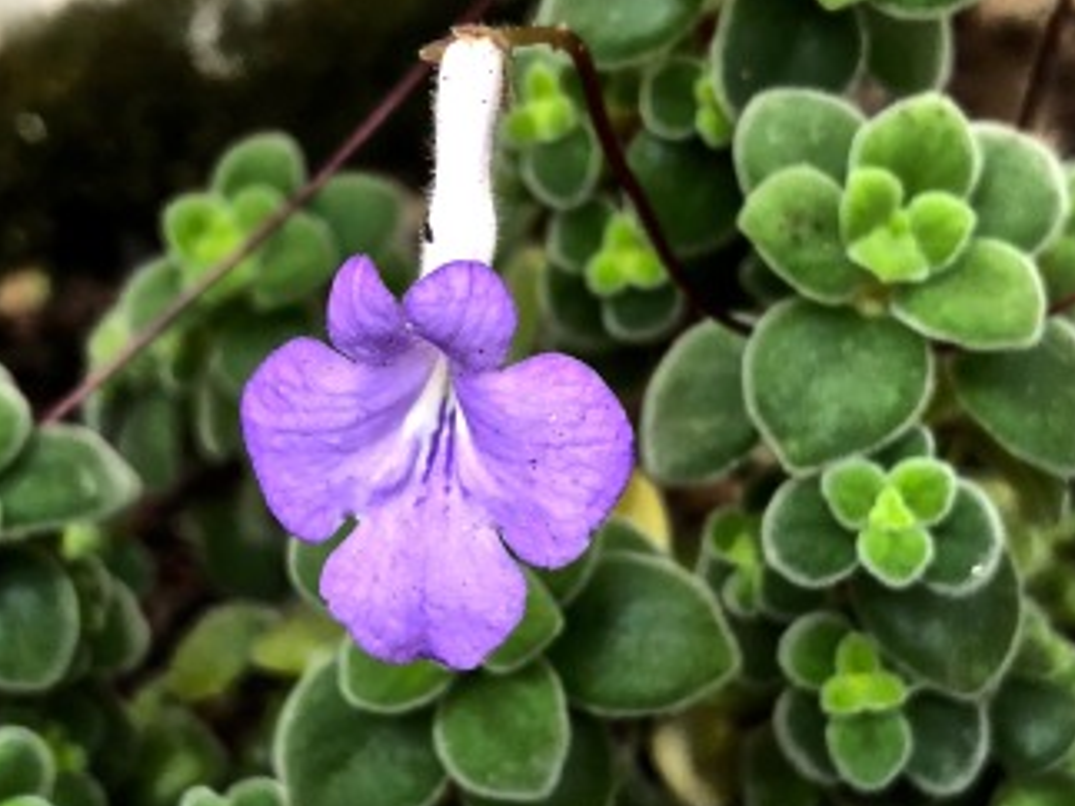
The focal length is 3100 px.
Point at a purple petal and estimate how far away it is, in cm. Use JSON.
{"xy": [544, 454], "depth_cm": 22.9}
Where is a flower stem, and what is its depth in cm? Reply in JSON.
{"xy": [624, 164], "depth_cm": 25.7}
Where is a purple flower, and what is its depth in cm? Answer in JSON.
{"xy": [434, 457], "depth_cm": 24.4}
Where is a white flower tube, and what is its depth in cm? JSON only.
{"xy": [464, 151], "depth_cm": 23.7}
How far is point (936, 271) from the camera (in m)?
0.27
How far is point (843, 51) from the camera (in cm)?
28.1
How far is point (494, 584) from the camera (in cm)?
23.6
